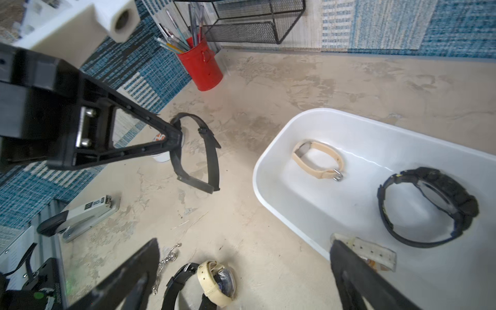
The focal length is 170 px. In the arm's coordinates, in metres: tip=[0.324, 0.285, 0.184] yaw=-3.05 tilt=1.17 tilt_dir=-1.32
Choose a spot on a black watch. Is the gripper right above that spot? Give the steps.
Black watch: at (422, 179)
Going straight down, the gripper lands at: (292, 282)
Gap right in the image ≈ 0.163 m
Gap up in the image ≈ 0.082 m
Image right, in the arm's axes = (cos(yaw), sin(yaw)) = (cos(-3.05), sin(-3.05)) = (-0.996, -0.091)
Image up, in the arm's axes = (-sin(yaw), cos(yaw)) = (0.091, -0.996)
Move = gap right × image right + gap up × image up = 0.163 × (-0.996, -0.091) + 0.082 × (0.091, -0.996) = (-0.155, -0.097) m
New position = tip + move = (0.324, 0.285) + (-0.155, -0.097) = (0.169, 0.188) m
Length of the move = √((-0.155)² + (-0.097)²) = 0.183 m
Lined up (within 0.02 m)? 0.183 ≥ 0.02, so no
